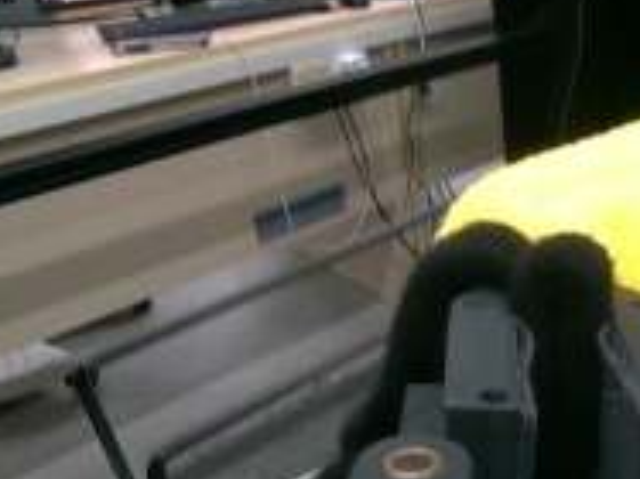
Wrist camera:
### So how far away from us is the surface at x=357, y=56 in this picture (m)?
Approx. 1.499 m.

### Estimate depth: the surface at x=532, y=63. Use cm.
Approx. 143.9 cm.

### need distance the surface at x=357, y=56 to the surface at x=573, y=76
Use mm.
Approx. 420 mm.

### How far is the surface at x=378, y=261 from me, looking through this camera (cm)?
Approx. 192.2 cm.

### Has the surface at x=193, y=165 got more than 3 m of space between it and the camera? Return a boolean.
False

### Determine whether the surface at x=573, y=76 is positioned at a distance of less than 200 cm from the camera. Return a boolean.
True

